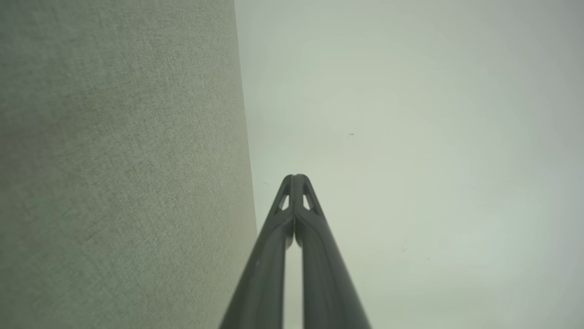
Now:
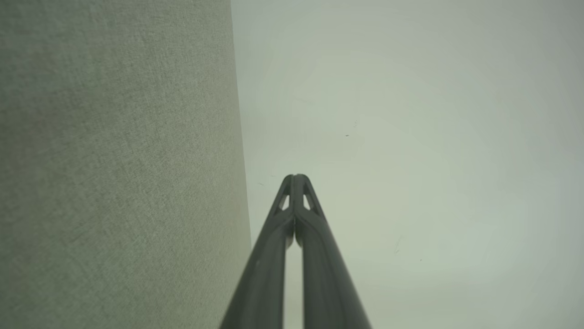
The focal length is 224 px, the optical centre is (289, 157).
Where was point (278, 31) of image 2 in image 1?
[282, 32]
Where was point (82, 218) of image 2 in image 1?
[96, 217]
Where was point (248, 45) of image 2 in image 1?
[252, 46]
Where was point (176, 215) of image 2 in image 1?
[185, 215]
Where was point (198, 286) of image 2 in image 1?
[207, 284]
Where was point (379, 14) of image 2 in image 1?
[382, 12]
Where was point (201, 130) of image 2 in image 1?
[208, 131]
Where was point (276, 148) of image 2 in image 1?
[282, 148]
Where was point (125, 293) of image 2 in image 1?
[137, 290]
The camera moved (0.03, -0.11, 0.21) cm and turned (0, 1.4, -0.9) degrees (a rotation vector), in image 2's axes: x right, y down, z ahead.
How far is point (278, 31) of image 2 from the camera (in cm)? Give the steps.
In image 1: (282, 32)
Lens distortion: small
With the camera's turn undone = (282, 32) rotated by (0, -1.4, 0.9) degrees = (278, 32)
Shift in y = 32 - 31 = 1 px, too small to triangulate
Depth by eye ~ 47.2 cm
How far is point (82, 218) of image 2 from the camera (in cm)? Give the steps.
In image 1: (96, 217)
Lens distortion: too large to triangulate
Depth by eye ~ 11.2 cm
